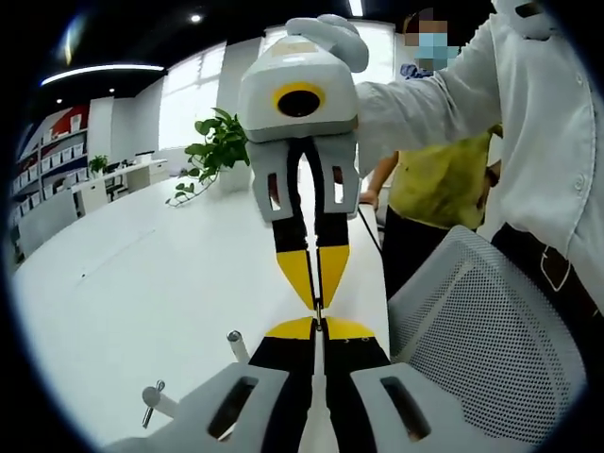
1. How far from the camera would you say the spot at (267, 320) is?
238 mm
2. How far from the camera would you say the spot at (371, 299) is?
290 mm
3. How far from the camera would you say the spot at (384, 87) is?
184 mm
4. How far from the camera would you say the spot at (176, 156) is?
2707 mm
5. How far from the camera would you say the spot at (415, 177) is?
579 mm
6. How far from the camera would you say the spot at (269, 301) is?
270 mm
